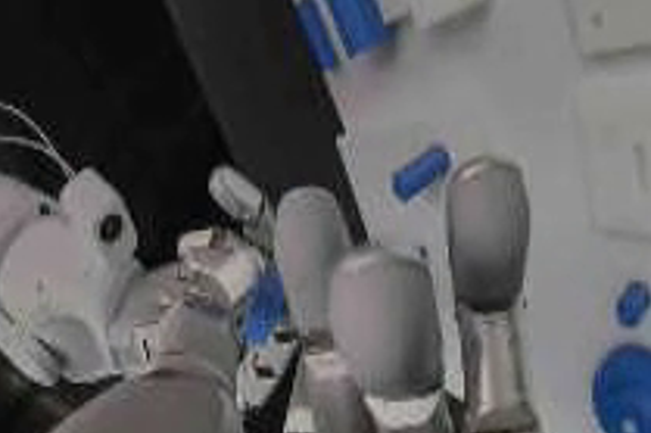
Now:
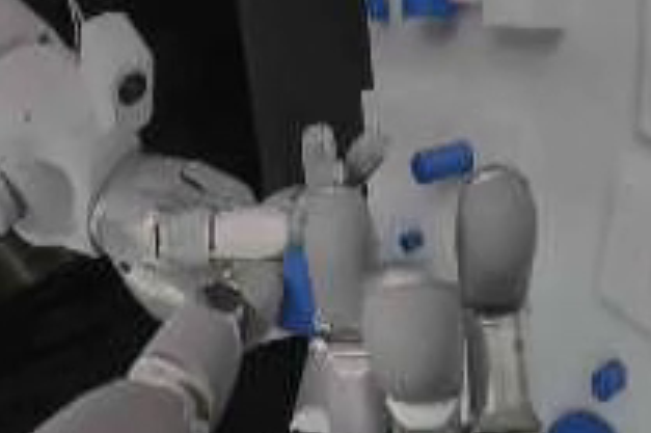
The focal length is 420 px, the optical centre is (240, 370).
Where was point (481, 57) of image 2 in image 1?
[427, 61]
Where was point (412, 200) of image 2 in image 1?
[404, 222]
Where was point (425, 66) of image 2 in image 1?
[384, 93]
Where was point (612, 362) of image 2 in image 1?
[631, 285]
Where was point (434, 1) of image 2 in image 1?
[372, 29]
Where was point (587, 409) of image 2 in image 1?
[624, 342]
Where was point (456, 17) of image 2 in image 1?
[396, 35]
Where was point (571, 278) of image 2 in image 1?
[569, 224]
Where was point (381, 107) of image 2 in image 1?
[356, 146]
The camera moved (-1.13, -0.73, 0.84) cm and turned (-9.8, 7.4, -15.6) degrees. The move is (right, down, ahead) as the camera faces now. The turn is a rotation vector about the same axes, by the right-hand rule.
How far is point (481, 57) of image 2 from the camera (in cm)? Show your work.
Match in image 1: (427, 61)
Lens distortion: too large to triangulate
Depth ≈ 19.0 cm
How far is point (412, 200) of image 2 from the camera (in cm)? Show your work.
Match in image 1: (404, 222)
Lens distortion: too large to triangulate
Depth ≈ 28.3 cm
